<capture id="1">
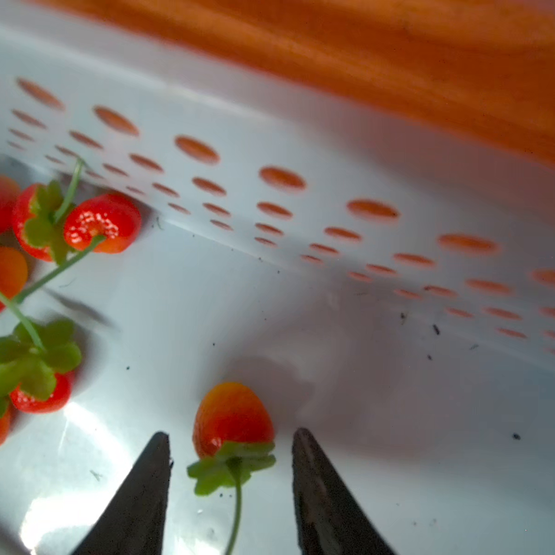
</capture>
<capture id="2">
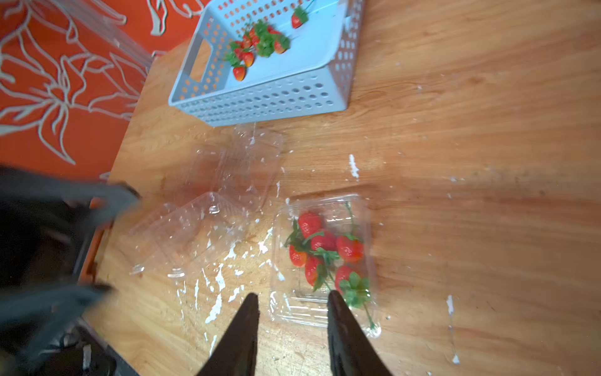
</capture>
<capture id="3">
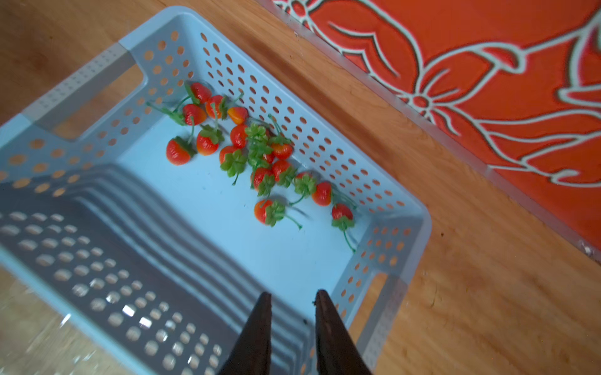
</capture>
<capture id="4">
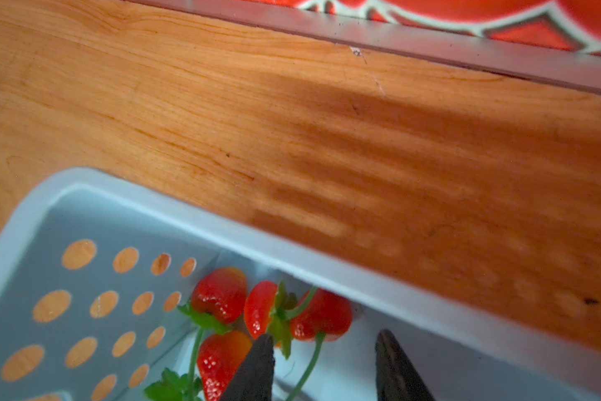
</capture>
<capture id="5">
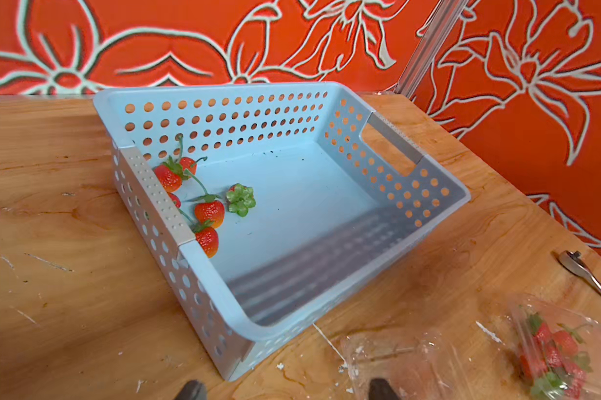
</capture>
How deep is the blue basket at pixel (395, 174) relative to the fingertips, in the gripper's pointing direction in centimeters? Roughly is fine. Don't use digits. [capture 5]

twenty-nine centimetres

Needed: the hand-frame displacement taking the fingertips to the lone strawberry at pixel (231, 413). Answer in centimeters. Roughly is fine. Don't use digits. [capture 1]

zero centimetres to the left, zero centimetres up and one centimetre forward

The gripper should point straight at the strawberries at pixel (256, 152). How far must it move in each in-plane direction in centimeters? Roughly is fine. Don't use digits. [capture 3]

four centimetres to the left and one centimetre up

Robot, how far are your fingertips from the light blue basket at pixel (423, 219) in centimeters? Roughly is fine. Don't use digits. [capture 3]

sixteen centimetres

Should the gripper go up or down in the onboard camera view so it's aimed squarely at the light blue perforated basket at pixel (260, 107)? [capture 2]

up

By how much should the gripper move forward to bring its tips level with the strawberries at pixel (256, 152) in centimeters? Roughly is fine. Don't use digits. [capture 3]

sixteen centimetres

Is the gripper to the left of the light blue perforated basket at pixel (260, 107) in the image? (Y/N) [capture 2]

N

